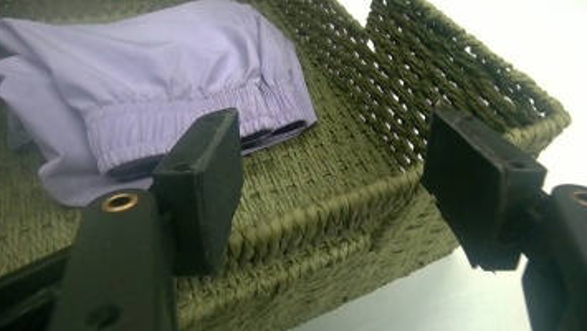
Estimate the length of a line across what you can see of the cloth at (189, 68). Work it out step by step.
Physical size ~ 19.9 cm
Edges: (10, 121), (288, 40)
Size in pixels = sqrt((288 - 10)**2 + (121 - 40)**2) = 290 px
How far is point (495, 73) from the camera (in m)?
0.169
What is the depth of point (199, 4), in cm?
33.8
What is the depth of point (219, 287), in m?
0.128
